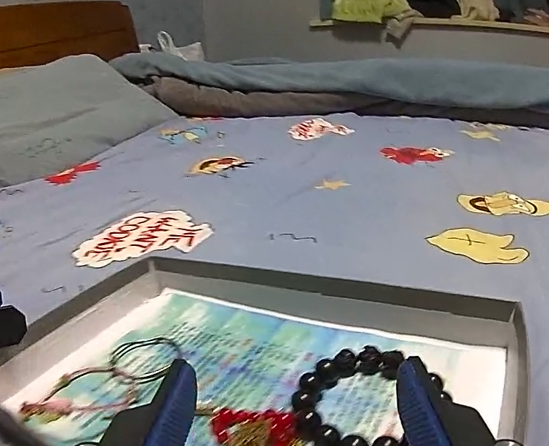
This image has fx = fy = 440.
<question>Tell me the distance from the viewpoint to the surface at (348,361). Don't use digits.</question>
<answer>Twenty-four centimetres</answer>
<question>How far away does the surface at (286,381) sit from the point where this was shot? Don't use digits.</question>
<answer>Twenty-four centimetres</answer>
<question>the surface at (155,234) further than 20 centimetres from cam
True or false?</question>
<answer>True</answer>
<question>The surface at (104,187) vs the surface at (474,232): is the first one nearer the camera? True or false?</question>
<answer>False</answer>
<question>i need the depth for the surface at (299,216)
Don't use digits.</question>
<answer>Fifty-one centimetres</answer>
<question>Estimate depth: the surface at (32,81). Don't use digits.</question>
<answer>One hundred four centimetres</answer>
